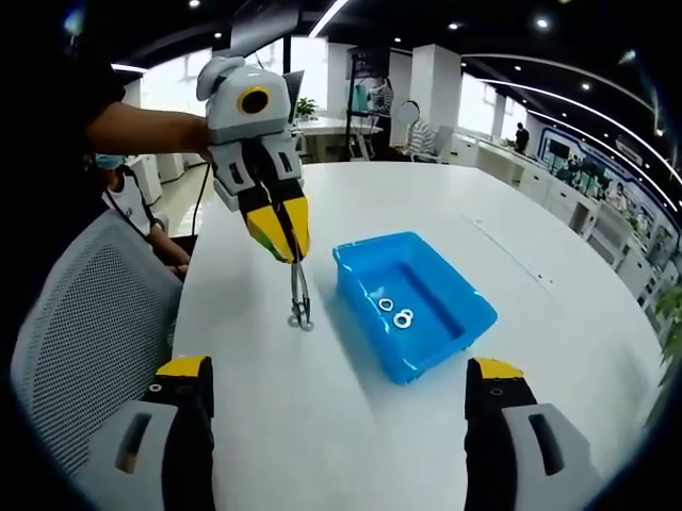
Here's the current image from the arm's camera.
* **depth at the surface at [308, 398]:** 17.3cm.
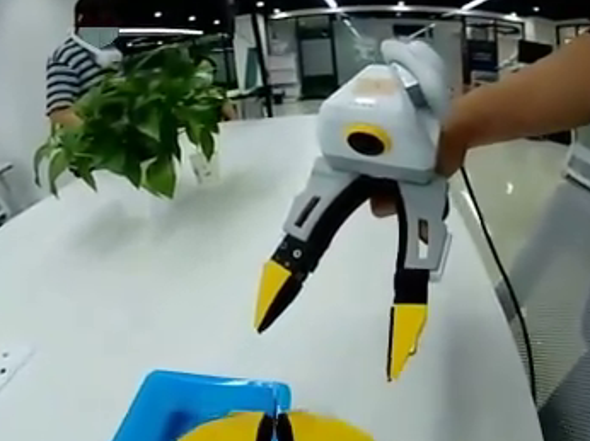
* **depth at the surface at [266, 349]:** 35.4cm.
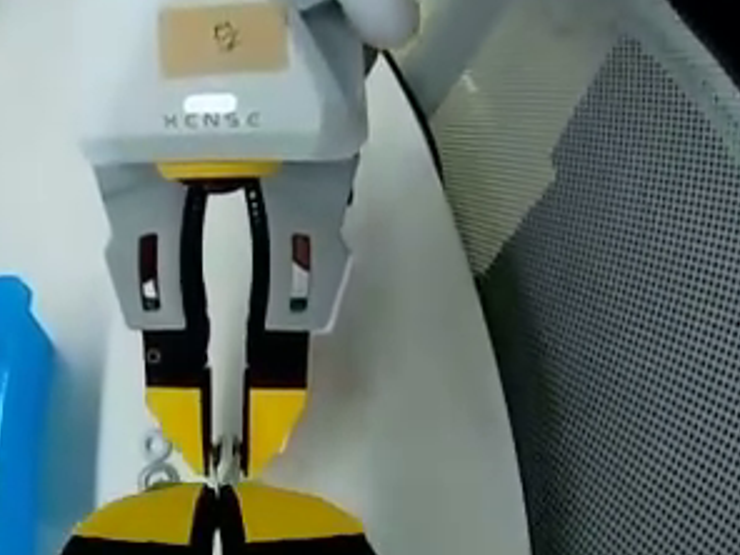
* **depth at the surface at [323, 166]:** 16.4cm.
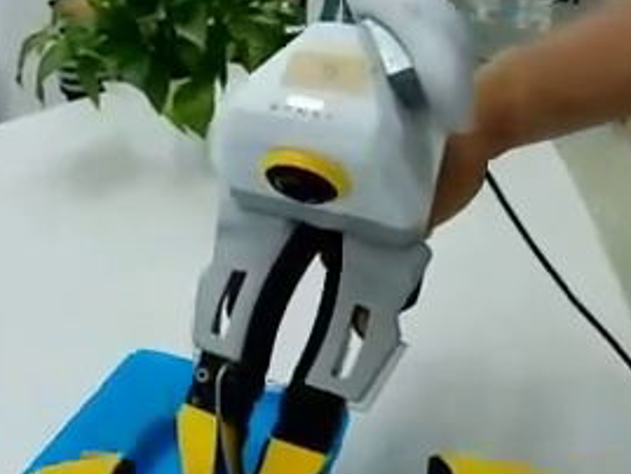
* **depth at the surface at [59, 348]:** 32.2cm.
